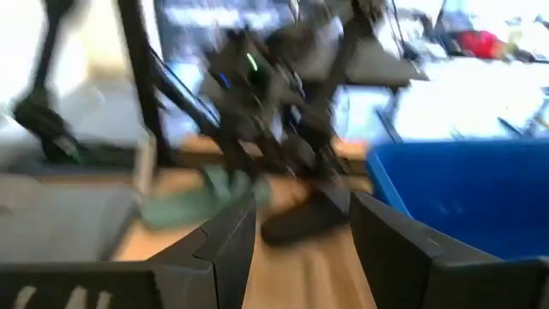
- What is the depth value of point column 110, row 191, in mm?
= 601
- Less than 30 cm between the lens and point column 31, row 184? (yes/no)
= no
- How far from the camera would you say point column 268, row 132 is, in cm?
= 40.2
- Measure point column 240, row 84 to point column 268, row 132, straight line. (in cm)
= 7.8
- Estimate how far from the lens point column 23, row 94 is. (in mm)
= 598
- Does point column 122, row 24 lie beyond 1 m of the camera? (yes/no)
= no
